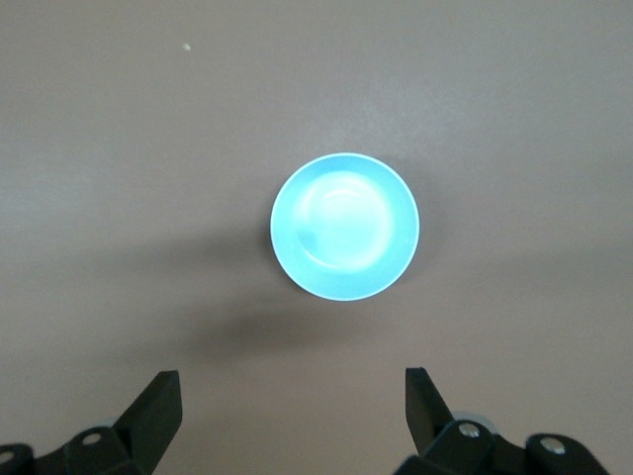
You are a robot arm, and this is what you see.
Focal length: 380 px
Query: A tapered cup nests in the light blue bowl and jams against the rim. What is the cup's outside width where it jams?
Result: 120 millimetres
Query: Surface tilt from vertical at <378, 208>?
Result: 82°
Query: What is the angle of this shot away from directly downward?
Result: 9°
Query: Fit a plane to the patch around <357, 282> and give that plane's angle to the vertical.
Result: 53°
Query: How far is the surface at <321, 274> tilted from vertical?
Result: 62°
